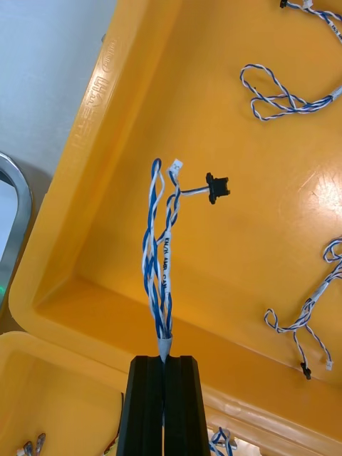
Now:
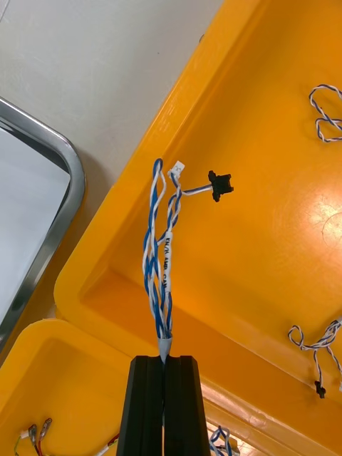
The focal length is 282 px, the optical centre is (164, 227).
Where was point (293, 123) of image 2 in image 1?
[229, 107]
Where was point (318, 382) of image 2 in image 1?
[303, 363]
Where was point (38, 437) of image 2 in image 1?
[34, 453]
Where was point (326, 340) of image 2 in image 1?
[303, 319]
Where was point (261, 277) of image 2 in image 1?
[226, 264]
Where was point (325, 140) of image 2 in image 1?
[263, 118]
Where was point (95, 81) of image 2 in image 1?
[32, 96]
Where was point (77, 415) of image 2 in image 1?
[69, 427]
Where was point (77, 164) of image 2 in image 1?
[20, 178]
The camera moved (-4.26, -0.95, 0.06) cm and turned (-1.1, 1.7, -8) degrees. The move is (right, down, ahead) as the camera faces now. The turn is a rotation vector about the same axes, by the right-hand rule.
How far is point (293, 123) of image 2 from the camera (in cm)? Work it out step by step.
Match in image 1: (229, 107)
Lens distortion: small
With the camera's turn undone = (229, 107) rotated by (1.1, -1.7, 8) degrees = (237, 111)
Shift in x = 237 - 293 = -56 px
Pixels from centre = 237 - 164 = 73 px
Depth = (focal length · move right - pixels from centre · move ahead) / shift = (282 · (-4.26) - 73 · 0.06) / (-56) = (-1201.32 - 4.38) / (-56) = -1205.7 / (-56) = 21.5 cm
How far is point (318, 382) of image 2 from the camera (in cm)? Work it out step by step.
Match in image 1: (303, 363)
Lens distortion: small
With the camera's turn undone = (303, 363) rotated by (1.1, -1.7, 8) degrees = (272, 372)
Shift in x = 272 - 318 = -46 px
Pixels from centre = 272 - 164 = 108 px
Depth = (focal length · move right - pixels from centre · move ahead) / shift = (282 · (-4.26) - 108 · 0.06) / (-46) = (-1201.32 - 6.48) / (-46) = -1207.8 / (-46) = 26.3 cm
